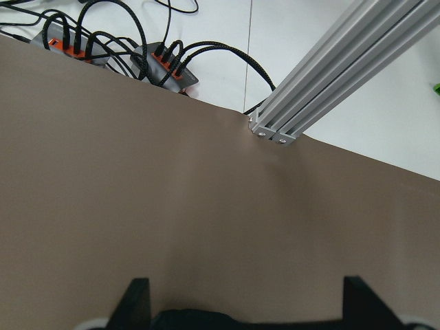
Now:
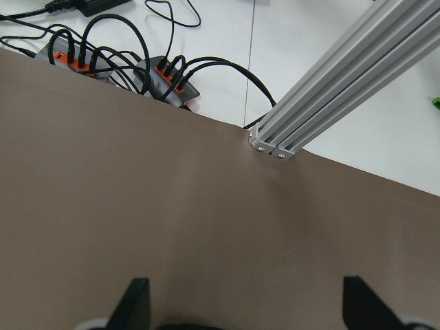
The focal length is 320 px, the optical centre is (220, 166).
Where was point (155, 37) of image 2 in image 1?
[152, 23]
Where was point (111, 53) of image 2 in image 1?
[107, 39]
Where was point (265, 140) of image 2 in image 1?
[266, 125]
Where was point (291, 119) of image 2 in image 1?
[291, 103]
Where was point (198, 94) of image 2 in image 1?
[196, 81]
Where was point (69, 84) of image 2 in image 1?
[65, 70]
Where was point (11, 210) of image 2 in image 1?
[10, 198]
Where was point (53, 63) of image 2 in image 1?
[48, 49]
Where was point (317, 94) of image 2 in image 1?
[318, 77]
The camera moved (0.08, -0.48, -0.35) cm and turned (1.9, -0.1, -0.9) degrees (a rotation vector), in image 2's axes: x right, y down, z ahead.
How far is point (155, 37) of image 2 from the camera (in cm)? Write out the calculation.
Same point in image 1: (152, 23)
Lens distortion: small
Corrected for the turn = (152, 23) rotated by (-1.9, 0.1, 0.9) degrees = (156, 35)
Parallax in y = 35 - 37 = -2 px, too small to triangulate
Estimated depth ~ 57.7 cm
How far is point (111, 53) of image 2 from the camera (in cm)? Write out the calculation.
Same point in image 1: (107, 39)
Lens distortion: small
Corrected for the turn = (107, 39) rotated by (-1.9, 0.1, 0.9) degrees = (111, 49)
Parallax in y = 49 - 53 = -4 px, too small to triangulate
Estimated depth ~ 49.7 cm
